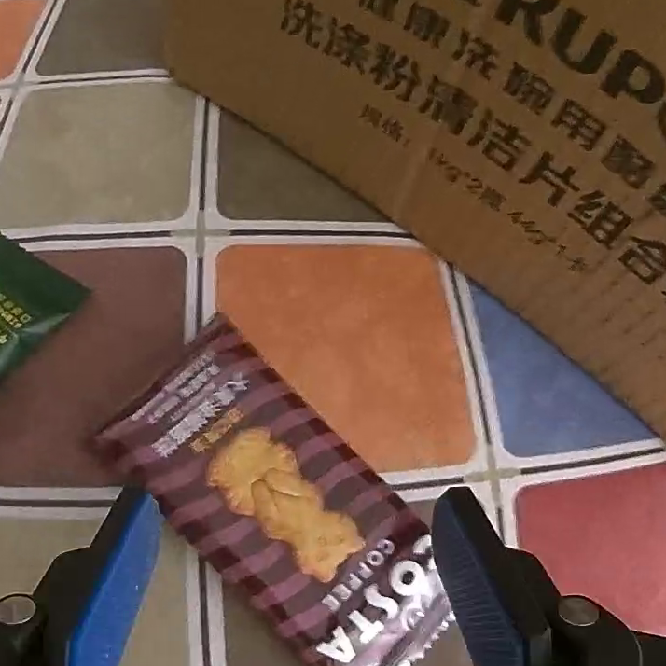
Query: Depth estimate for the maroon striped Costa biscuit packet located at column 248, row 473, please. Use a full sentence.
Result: Measured from the camera, the maroon striped Costa biscuit packet located at column 248, row 473 is 126mm away.
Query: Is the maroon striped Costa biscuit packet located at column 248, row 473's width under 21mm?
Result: No.
